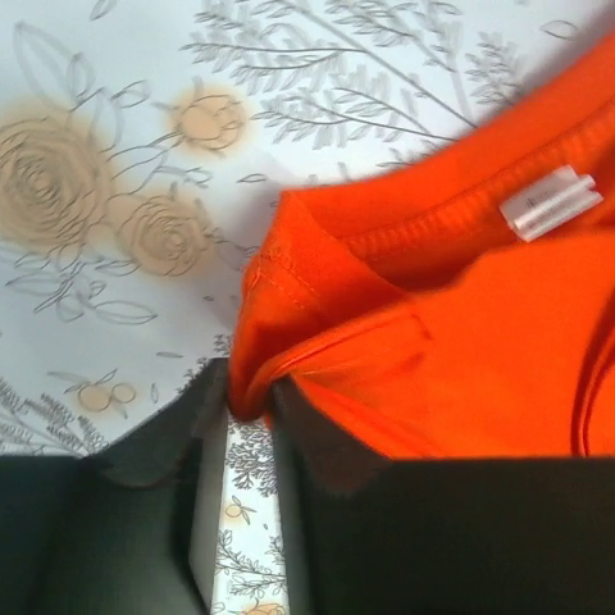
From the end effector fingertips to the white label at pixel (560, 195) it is 0.114 meters.
